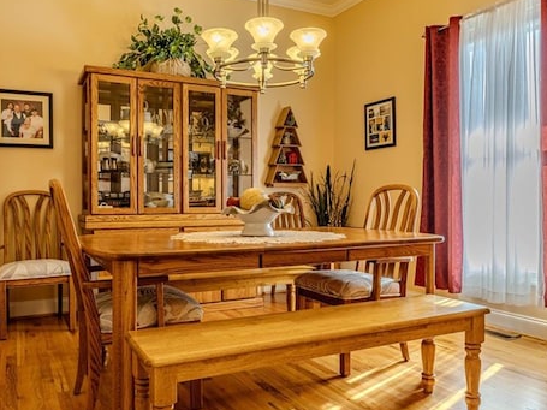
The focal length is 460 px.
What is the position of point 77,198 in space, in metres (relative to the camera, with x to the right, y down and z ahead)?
(-1.60, -0.05, 3.66)

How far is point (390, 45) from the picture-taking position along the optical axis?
166 inches

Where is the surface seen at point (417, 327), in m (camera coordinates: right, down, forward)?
(0.58, 0.49, 1.89)

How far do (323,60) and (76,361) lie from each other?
3736mm

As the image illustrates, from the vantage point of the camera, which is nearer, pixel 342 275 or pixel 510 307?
pixel 342 275

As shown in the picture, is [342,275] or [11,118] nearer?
[342,275]

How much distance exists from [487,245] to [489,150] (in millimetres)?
665

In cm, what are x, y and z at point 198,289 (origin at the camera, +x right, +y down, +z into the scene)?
(-42, 47, 257)

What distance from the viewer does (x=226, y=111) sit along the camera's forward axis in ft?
12.9

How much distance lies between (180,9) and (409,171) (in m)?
2.50

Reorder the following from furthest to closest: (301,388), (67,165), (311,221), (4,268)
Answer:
(311,221) > (67,165) > (4,268) > (301,388)

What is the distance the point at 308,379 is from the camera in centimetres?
237

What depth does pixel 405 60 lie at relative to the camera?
4.05 metres

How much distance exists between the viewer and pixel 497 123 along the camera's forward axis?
3253 mm

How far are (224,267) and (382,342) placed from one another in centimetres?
68

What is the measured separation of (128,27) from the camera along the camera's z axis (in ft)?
12.7

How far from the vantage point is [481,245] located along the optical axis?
337 centimetres

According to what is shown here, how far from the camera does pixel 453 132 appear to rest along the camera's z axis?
11.5 feet

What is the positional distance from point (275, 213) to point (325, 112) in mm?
2953

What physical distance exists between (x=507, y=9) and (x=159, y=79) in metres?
2.53

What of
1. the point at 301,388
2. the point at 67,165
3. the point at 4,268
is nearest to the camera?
the point at 301,388

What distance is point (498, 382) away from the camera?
2.35 meters
